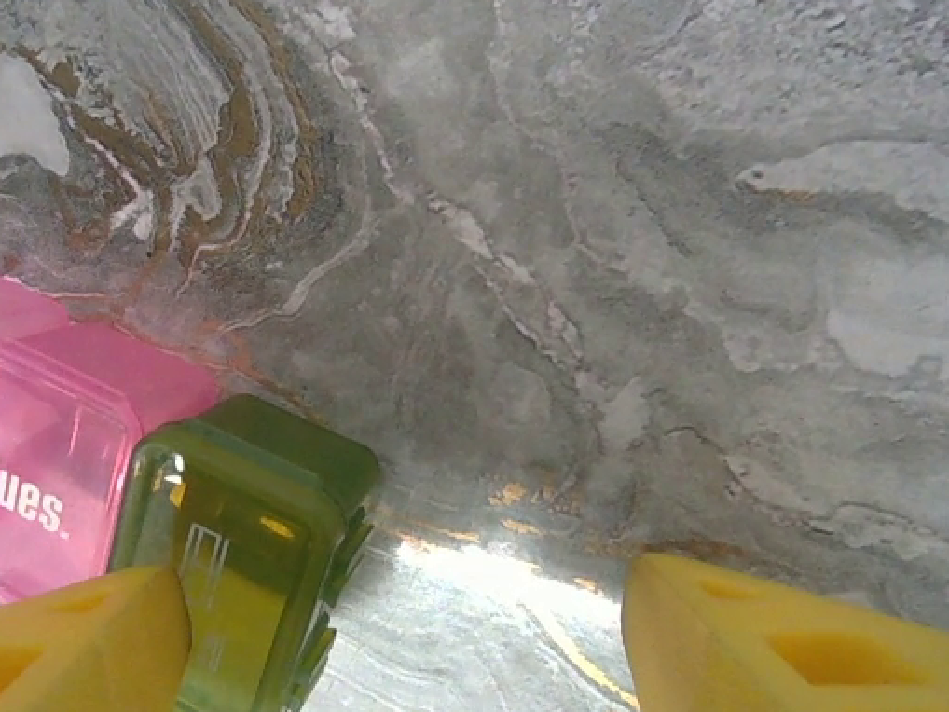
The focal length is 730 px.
Along the direction of approach, how far does the pink lid at (60, 403) lie ahead of the tips in millimetres? Answer in a sentence. -> The fingertips would draw even with the pink lid at (60, 403) after a forward move of 13 mm.
How far am I from the cap at (250, 496), measured at the fingertips in millimetres? Answer in a sentence. -> The gap from the gripper tips to the cap at (250, 496) is around 24 mm.
Report the horizontal and vertical correction that brings the gripper in line with the pink lid at (60, 403). Use millimetres. Answer in a sentence. -> Aiming the tool tip at the pink lid at (60, 403) without moving forward requires 46 mm to the left and 21 mm up.
